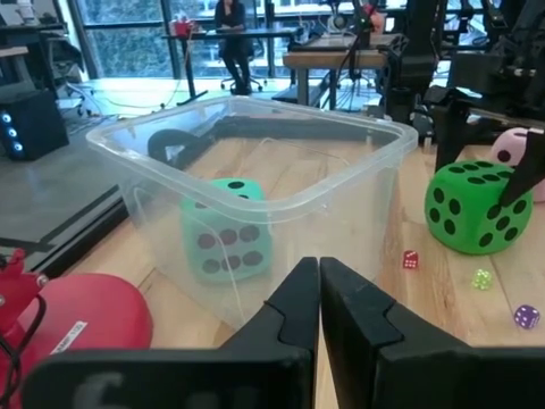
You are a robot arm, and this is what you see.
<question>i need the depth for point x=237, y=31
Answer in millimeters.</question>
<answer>4092 millimeters</answer>
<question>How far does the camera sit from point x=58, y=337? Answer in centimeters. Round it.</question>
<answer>29 centimeters</answer>
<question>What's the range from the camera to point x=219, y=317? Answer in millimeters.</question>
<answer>332 millimeters</answer>
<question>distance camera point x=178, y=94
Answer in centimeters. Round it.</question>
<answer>454 centimeters</answer>
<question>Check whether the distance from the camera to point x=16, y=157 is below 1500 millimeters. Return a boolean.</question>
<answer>false</answer>
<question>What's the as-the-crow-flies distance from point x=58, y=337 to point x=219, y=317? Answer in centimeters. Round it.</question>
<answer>13 centimeters</answer>
